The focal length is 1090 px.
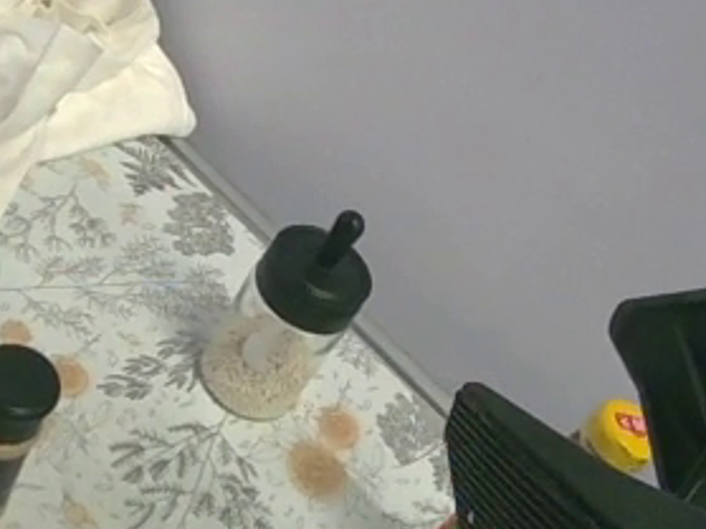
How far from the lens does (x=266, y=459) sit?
64.7cm

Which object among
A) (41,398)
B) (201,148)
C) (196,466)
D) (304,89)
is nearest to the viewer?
(41,398)

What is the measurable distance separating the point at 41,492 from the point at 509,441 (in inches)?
18.87

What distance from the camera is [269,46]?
811 millimetres

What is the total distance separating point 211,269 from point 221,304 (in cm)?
3.0

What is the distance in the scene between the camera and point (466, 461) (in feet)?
0.468

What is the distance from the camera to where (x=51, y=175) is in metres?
0.717

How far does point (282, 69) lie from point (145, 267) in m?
0.199

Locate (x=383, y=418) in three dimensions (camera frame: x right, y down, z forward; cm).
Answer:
(1.7, 10.0, 71.6)

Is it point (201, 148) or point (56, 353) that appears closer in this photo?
point (56, 353)

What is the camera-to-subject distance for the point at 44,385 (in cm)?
47.4

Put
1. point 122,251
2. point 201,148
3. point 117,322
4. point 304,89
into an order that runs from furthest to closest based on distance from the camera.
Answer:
point 201,148 → point 304,89 → point 122,251 → point 117,322

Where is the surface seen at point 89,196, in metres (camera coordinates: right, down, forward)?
(-0.180, -0.046, 0.722)

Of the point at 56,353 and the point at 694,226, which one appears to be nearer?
the point at 56,353

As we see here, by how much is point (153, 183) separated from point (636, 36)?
0.330 meters

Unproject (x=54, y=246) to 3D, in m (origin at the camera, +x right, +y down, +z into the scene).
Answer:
(-0.191, -0.011, 0.676)

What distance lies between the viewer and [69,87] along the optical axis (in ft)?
2.206

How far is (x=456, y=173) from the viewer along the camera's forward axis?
2.515 ft

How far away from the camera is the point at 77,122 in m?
0.743

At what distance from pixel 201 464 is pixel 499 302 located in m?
0.263

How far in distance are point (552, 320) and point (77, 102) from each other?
1.186 feet

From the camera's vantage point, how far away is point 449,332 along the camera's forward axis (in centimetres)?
81.5
